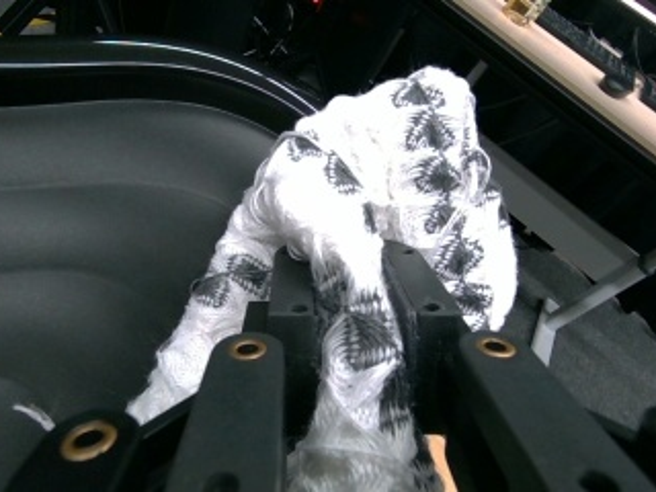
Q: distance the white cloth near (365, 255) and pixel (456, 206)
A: roughly 3.7 centimeters
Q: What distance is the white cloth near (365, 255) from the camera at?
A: roughly 9.0 centimeters
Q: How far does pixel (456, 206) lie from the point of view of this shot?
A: roughly 11.4 centimeters
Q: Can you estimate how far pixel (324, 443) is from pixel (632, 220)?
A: roughly 170.7 centimeters
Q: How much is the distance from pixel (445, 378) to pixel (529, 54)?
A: roughly 92.7 centimeters
